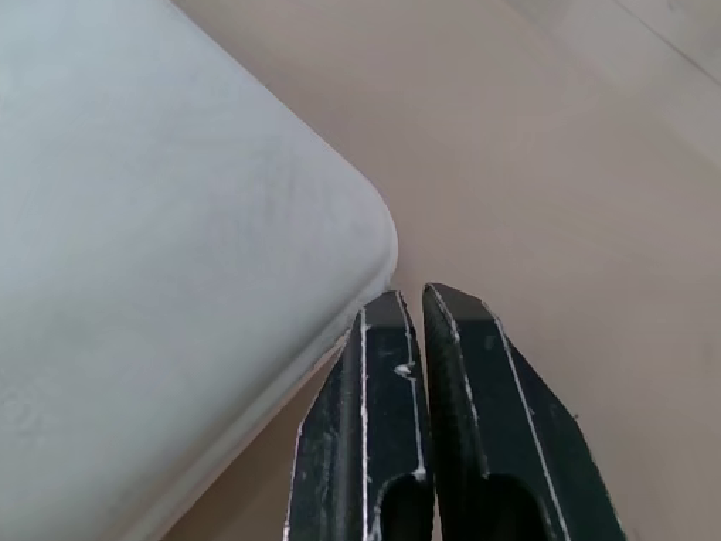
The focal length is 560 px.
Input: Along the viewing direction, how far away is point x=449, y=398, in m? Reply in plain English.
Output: Point x=449, y=398 lies at roughly 0.070 m from the camera.
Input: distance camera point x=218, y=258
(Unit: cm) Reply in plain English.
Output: Point x=218, y=258 appears at a camera distance of 9.4 cm.
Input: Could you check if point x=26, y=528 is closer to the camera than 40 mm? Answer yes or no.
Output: No.
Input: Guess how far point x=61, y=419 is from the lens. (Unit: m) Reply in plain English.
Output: In camera coordinates, point x=61, y=419 has a depth of 0.080 m.
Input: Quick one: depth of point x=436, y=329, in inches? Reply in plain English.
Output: The estimated depth of point x=436, y=329 from the camera is 3.2 in.
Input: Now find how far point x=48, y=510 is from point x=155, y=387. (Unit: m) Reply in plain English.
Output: The distance separating point x=155, y=387 and point x=48, y=510 is roughly 0.021 m.
